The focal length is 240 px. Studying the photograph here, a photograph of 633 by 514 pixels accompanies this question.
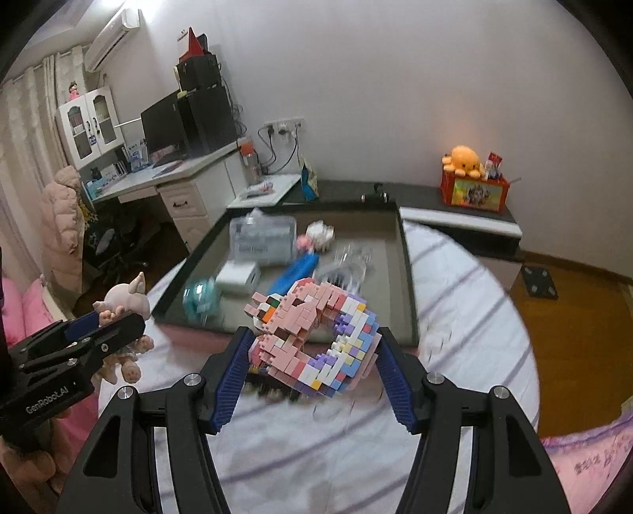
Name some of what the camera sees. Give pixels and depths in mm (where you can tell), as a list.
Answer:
- blue tube (295, 273)
- clear plastic box (263, 237)
- orange plush (463, 159): 824 mm
- white block (237, 279): 301 mm
- teal ball (198, 299): 257 mm

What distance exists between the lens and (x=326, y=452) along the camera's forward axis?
162mm

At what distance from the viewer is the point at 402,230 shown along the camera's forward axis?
28.7cm

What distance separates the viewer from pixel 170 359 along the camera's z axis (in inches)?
9.81

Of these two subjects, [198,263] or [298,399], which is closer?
[298,399]

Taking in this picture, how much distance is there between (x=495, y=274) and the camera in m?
0.924

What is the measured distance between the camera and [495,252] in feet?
2.839

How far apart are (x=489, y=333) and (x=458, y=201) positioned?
3.186ft

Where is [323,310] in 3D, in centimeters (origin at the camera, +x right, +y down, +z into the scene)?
(0.5, 1.8, 10.9)

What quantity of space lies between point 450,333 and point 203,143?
1306 mm

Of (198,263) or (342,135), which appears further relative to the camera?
(342,135)

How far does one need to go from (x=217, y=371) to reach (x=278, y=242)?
0.819 ft

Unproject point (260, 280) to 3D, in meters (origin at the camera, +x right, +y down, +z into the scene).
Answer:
(-0.070, 0.012, 0.328)

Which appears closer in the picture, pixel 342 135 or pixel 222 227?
pixel 222 227

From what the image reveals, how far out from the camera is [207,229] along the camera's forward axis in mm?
1175

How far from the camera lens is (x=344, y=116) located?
1061 mm

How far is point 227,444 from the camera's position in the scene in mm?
173

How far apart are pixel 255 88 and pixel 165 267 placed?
1435mm
